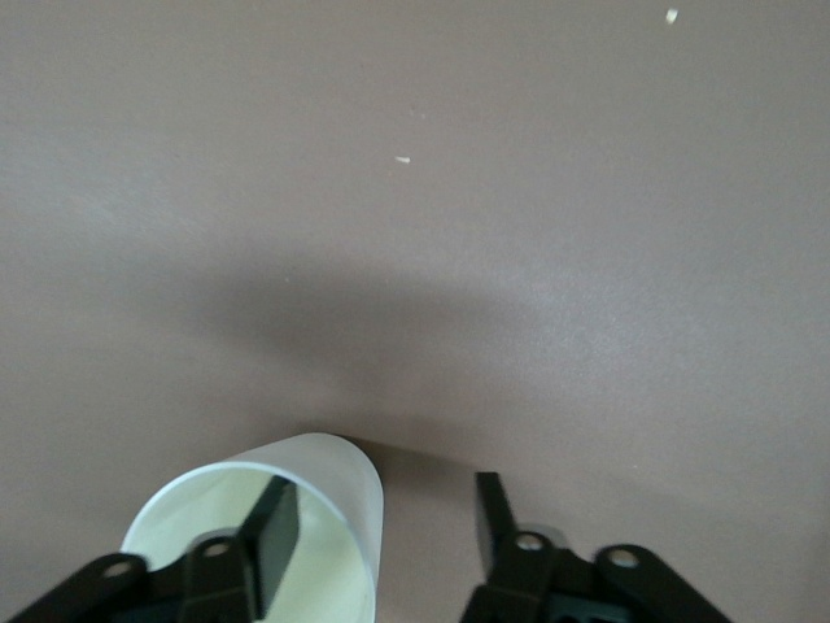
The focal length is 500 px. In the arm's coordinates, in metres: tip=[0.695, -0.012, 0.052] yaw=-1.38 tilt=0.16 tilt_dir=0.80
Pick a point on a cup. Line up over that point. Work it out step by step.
Cup: pixel (339, 483)
Spot straight below the gripper: (403, 453)
Gap right in the image ≈ -0.014 m
Gap up in the image ≈ 0.006 m, after correcting for the viewing angle (in raw pixels, the point is below the landing spot)
Image right, in the arm's axes = (cos(yaw), sin(yaw)) = (cos(-1.38), sin(-1.38)) = (0.190, -0.982)
Image up, in the arm's axes = (-sin(yaw), cos(yaw)) = (0.982, 0.190)
Move = gap right × image right + gap up × image up = -0.014 × (0.190, -0.982) + 0.006 × (0.982, 0.190) = (0.003, 0.015) m
Goal = tip + move = (0.695, -0.012) + (0.003, 0.015) = (0.698, 0.003) m
Length of the move = √(0.003² + 0.015²) = 0.015 m
Lined up already (within 0.02 m)? 0.015 < 0.02, so yes
